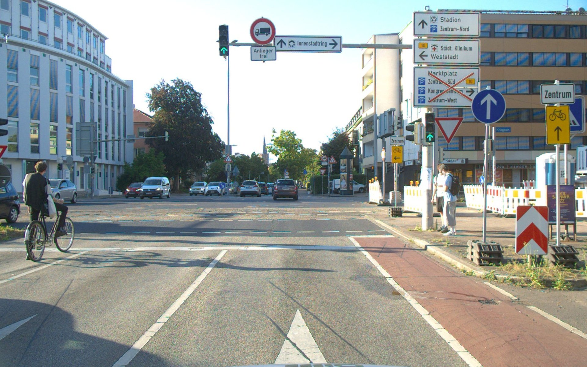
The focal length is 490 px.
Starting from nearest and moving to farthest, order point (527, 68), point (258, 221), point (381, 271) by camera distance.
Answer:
point (381, 271)
point (258, 221)
point (527, 68)

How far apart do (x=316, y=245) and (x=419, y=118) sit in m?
22.2

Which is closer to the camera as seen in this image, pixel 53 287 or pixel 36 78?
pixel 53 287

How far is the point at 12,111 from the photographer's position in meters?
52.8

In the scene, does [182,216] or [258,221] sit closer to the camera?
[258,221]

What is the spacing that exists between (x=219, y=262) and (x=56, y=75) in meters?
56.7

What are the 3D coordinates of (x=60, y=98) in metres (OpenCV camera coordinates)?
(-27.93, -9.17, 57.98)

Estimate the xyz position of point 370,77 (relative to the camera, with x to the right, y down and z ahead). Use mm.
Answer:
(9554, -13060, 65594)

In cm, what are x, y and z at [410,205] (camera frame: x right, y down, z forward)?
(471, 100, 2075)

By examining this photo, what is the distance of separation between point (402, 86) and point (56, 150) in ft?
134

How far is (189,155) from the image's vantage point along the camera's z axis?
252 feet

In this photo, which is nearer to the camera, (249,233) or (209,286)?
(209,286)

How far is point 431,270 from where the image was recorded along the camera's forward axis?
8.40m

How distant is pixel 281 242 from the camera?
12.0m

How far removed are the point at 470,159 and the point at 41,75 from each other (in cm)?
4806

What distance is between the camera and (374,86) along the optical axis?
5887 centimetres

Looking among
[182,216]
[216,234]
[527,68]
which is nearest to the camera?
[216,234]

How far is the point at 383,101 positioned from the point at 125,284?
54.2 metres

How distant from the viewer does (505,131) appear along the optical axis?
2073 centimetres

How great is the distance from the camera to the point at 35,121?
54.9m

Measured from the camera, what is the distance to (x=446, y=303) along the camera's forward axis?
6.12 metres

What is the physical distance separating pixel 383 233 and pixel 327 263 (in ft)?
16.6

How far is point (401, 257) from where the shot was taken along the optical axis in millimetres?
9744
